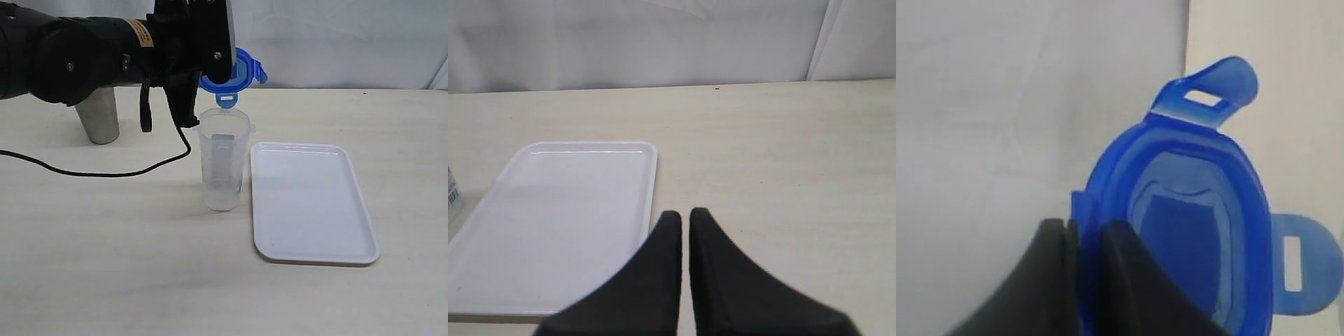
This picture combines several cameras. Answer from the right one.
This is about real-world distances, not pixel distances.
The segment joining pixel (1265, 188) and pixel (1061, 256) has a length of 382 mm.
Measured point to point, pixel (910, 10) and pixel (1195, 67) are 279 mm apart.
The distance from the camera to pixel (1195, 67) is 575 mm.
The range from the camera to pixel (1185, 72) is 590 mm.
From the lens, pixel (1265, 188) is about 464 mm away.
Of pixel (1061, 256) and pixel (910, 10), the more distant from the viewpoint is pixel (910, 10).
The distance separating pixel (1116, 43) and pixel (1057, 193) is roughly 167 mm.
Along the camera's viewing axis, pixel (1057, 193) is 514 mm out.
